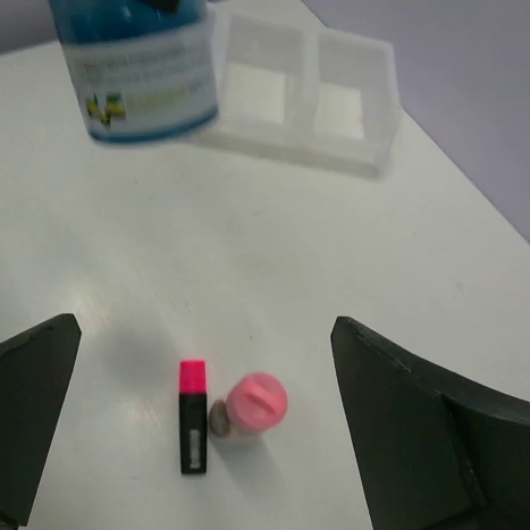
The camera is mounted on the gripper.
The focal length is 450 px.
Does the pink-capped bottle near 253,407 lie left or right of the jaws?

Right

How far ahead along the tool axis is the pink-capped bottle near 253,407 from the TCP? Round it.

5 cm

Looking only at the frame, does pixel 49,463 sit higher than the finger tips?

No

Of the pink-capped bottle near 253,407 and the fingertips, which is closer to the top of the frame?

The fingertips

